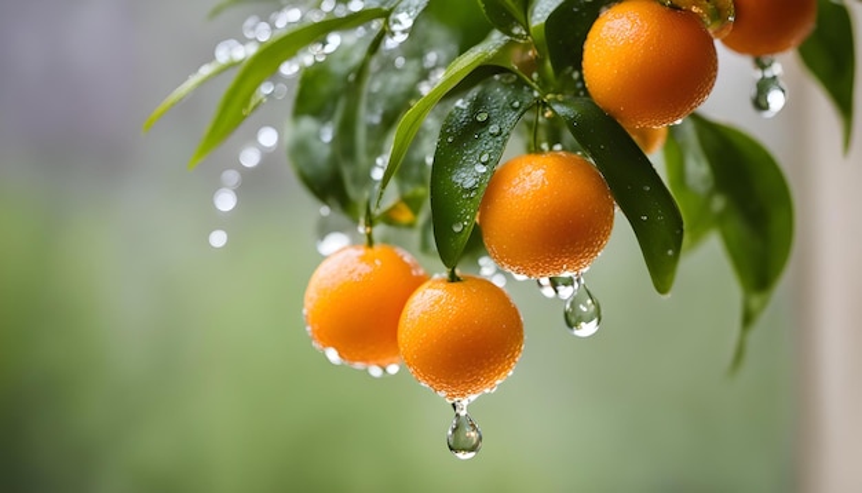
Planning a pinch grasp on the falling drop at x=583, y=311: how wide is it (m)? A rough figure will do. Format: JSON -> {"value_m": 0.01}
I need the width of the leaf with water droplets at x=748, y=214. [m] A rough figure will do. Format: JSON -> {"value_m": 0.02}
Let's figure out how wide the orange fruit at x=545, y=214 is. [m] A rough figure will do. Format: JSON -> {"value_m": 0.03}
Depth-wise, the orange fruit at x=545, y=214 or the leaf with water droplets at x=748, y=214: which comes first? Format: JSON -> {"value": "orange fruit"}
